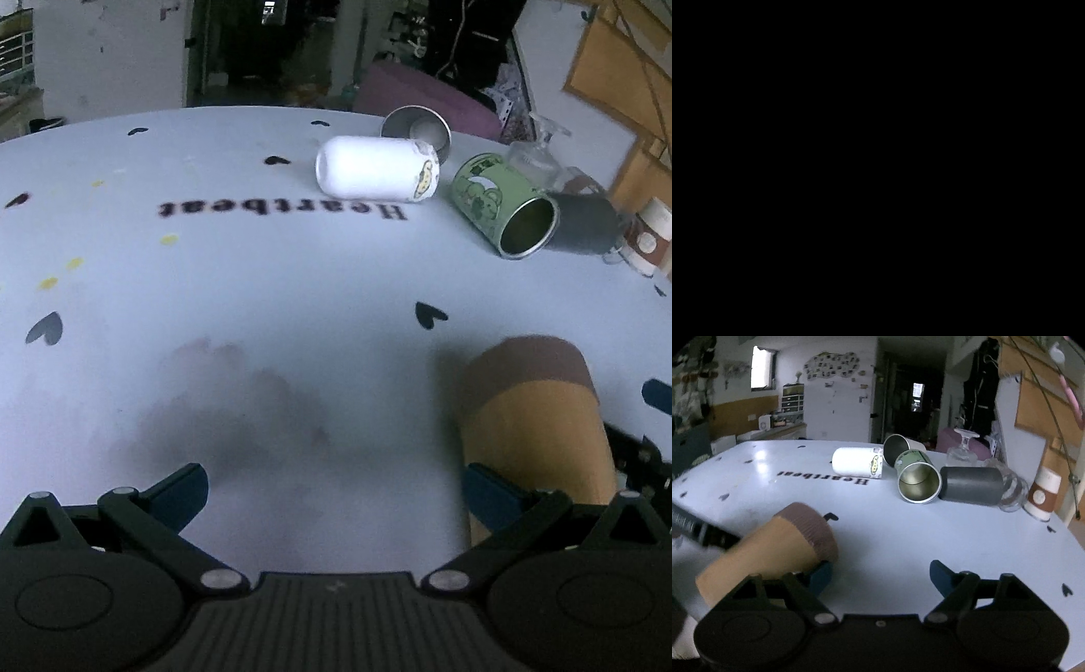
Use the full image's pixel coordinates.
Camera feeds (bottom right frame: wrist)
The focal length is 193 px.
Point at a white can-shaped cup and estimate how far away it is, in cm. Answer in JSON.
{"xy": [857, 463], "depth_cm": 35.4}
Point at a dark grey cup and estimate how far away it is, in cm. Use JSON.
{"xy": [971, 486], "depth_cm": 30.0}
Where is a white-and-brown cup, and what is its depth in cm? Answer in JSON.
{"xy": [1042, 494], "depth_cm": 28.8}
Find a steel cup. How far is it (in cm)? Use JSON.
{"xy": [897, 448], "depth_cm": 42.1}
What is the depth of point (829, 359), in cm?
208.0
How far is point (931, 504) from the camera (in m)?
0.32
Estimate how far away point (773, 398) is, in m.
2.34
